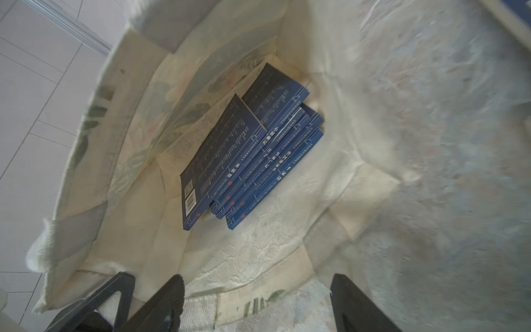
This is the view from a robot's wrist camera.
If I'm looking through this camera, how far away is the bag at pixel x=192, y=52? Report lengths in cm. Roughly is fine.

around 12 centimetres

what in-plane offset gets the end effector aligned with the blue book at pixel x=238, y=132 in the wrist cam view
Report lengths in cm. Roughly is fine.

left by 3 centimetres; up by 2 centimetres

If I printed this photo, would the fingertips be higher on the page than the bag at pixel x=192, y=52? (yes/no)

no

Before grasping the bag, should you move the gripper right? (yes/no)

no

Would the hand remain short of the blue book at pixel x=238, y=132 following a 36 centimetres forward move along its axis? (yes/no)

no

